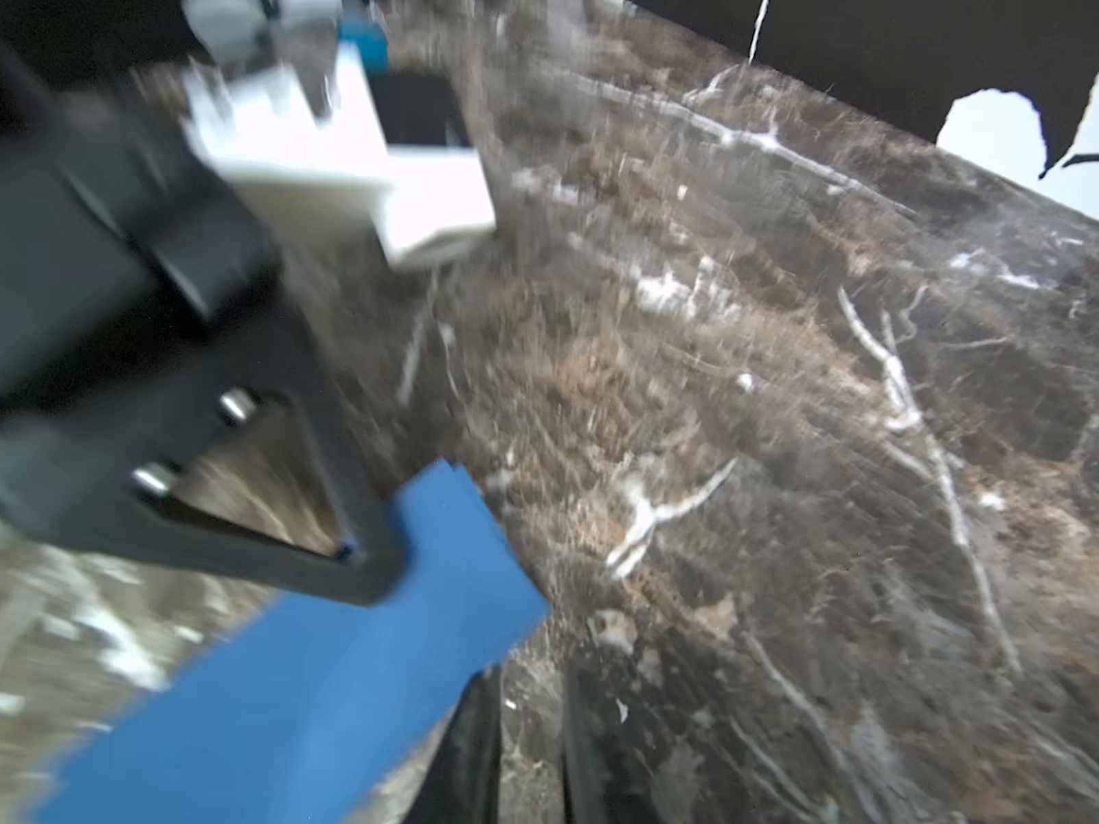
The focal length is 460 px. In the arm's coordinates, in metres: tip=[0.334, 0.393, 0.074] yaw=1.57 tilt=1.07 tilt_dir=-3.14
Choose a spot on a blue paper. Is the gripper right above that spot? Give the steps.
Blue paper: pixel (282, 725)
Going straight down, the gripper lands at: (527, 715)
Error right in the picture ≈ -0.064 m
Error up in the picture ≈ -0.005 m
Picture right, in the arm's axes = (cos(yaw), sin(yaw)) = (cos(1.57), sin(1.57)) = (0.001, 1.000)
Picture up, in the arm's axes = (-sin(yaw), cos(yaw)) = (-1.000, 0.001)
Move = error right × picture right + error up × picture up = -0.064 × (0.001, 1.000) + (-0.005) × (-1.000, 0.001) = (0.005, -0.064) m
Goal = tip + move = (0.334, 0.393) + (0.005, -0.064) = (0.339, 0.329) m
Length of the move = √(0.005² + (-0.064)²) = 0.064 m
Lined up (within 0.02 m)? 0.064 ≥ 0.02, so no
